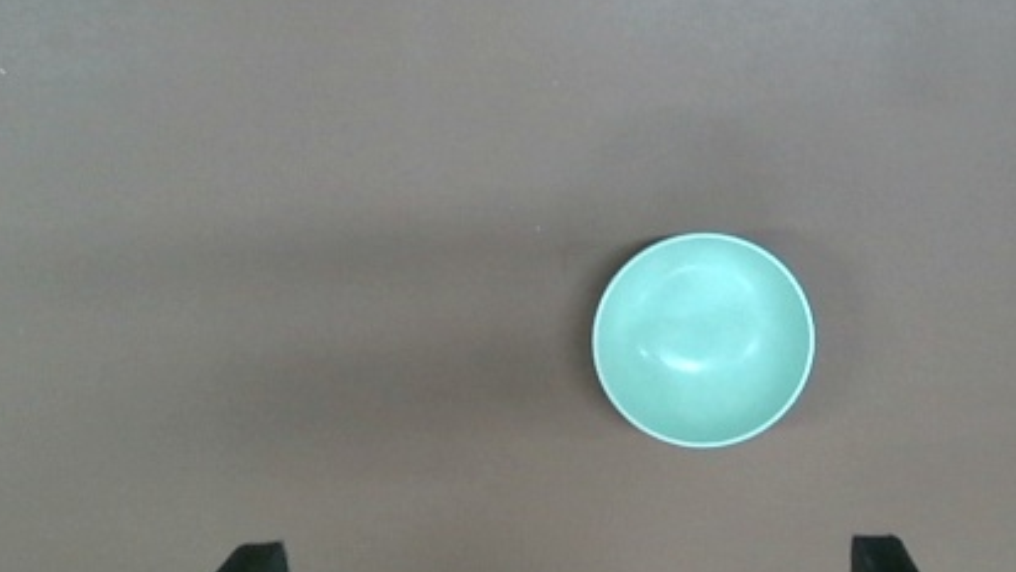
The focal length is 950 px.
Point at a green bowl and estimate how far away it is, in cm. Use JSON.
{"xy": [703, 340], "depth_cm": 62.3}
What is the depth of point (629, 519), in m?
0.648
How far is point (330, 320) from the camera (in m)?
0.629
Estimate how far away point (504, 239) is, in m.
0.621
